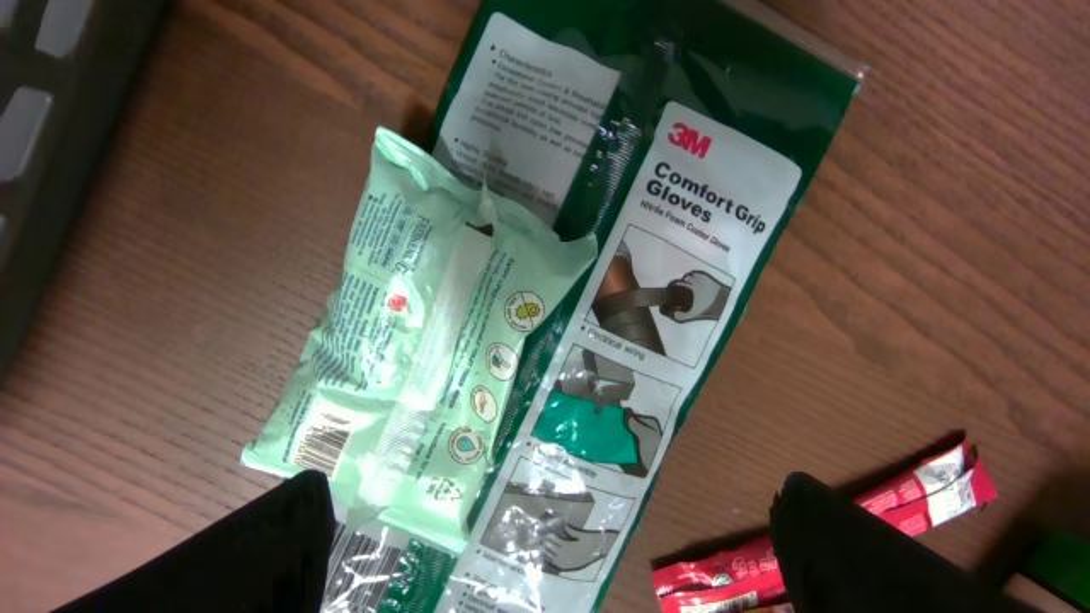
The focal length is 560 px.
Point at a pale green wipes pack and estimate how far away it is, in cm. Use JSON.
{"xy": [460, 274], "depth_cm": 17.5}
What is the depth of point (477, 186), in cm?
19.8
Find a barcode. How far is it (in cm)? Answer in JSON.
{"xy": [327, 431], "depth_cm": 18.6}
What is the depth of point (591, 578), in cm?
22.0
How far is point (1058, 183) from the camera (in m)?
0.23
